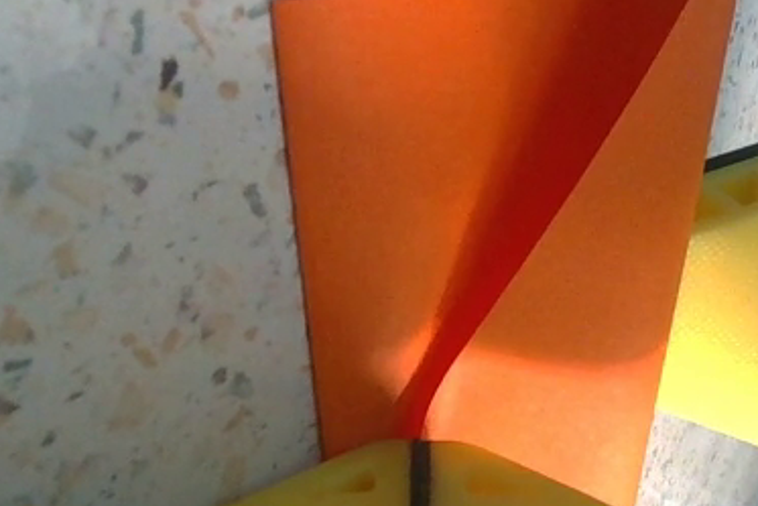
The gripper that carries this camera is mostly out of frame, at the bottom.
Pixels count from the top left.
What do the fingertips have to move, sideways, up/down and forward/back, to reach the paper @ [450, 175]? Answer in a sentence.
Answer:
The three-part move needed to put the fingertips on the paper @ [450, 175] is 0.003 m to the right, 0.036 m up and 0.009 m forward.
